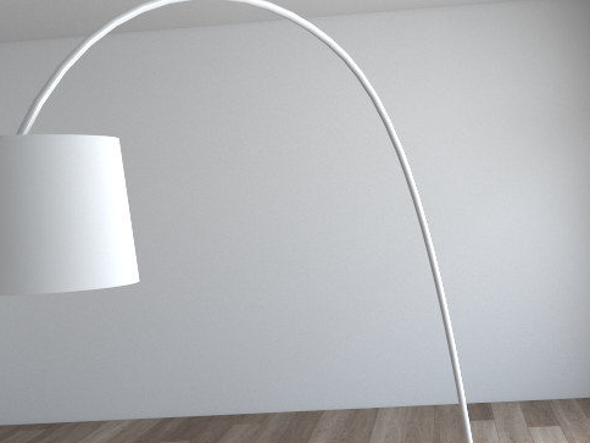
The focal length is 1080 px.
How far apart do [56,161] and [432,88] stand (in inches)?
233

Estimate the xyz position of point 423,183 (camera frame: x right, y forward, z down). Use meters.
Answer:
(0.92, 7.71, -0.27)

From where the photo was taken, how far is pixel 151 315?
8.01 meters

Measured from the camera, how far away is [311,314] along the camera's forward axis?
7.84 m

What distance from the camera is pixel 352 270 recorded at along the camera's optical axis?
7797 millimetres

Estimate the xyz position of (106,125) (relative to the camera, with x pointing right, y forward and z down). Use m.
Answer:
(-1.38, 8.01, -0.71)

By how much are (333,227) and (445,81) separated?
4.32 feet

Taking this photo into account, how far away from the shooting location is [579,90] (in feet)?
24.8

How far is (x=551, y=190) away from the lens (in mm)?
7591

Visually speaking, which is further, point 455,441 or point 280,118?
point 280,118

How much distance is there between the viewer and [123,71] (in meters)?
7.98

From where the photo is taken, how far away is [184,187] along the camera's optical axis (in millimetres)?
7947

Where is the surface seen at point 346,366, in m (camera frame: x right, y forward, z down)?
(0.38, 7.82, 1.06)

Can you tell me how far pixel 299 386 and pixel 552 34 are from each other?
310 centimetres

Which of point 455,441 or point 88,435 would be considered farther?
point 88,435

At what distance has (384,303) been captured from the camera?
306 inches

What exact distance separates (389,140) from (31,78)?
8.83 feet

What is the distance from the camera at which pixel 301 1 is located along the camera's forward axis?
7.17 metres

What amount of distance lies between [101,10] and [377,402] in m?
3.34

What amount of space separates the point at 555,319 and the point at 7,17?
4265 millimetres

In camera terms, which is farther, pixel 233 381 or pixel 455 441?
pixel 233 381
